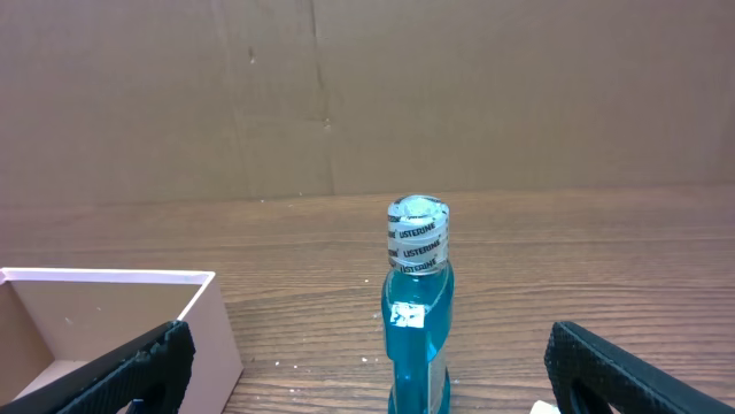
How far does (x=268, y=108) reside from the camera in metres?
0.58

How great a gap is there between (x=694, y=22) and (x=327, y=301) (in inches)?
23.36

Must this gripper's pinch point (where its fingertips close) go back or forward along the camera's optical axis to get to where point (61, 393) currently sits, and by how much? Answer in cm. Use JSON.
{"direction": "back", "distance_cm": 3.5}

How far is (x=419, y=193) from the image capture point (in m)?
0.63

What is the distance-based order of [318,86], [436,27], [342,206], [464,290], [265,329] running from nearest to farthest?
[265,329] < [464,290] < [436,27] < [318,86] < [342,206]

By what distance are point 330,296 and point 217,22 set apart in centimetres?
42.4

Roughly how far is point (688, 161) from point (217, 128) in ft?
2.43

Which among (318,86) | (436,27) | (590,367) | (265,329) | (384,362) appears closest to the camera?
(590,367)

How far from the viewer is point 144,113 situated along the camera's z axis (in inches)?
23.67

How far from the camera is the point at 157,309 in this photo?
29.7 cm

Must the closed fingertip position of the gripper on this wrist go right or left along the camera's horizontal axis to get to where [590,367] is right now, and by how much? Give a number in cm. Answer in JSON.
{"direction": "right", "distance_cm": 4.7}

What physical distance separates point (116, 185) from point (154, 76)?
0.729 feet

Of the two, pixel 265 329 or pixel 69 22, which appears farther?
pixel 69 22

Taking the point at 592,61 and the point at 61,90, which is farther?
the point at 61,90

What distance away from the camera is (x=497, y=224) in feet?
1.68

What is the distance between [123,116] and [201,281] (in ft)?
1.56

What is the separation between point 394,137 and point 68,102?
535 mm

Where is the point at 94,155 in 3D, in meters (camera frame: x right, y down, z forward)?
(-0.468, -0.086, 0.641)

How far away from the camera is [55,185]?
67.2 cm

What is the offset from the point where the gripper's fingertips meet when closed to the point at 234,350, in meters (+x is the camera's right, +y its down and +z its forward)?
(-0.102, 0.080, 0.200)

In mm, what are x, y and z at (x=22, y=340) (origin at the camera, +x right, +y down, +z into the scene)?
(-288, 114, 311)

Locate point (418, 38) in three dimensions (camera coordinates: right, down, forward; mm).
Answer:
(77, -237, 526)

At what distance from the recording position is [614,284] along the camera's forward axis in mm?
386

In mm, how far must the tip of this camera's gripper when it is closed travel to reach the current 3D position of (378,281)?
330

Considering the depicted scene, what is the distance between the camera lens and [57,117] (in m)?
0.61

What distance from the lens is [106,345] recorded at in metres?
0.33
